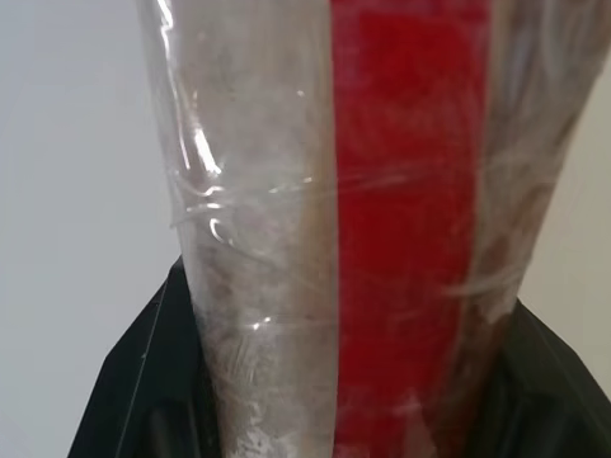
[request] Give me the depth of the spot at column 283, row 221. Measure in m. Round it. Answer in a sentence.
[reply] The spot at column 283, row 221 is at a depth of 0.06 m.
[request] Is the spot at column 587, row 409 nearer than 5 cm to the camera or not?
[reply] No
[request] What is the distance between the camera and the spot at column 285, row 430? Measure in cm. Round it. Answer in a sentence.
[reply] The range from the camera to the spot at column 285, row 430 is 7 cm.
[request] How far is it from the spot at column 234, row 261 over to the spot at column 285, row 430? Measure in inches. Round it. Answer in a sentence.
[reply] Between the spot at column 234, row 261 and the spot at column 285, row 430, the distance is 1 in.
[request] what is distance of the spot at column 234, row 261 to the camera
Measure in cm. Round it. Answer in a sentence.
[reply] The camera sees the spot at column 234, row 261 at a depth of 6 cm.
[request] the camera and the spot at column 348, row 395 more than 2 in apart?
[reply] Yes
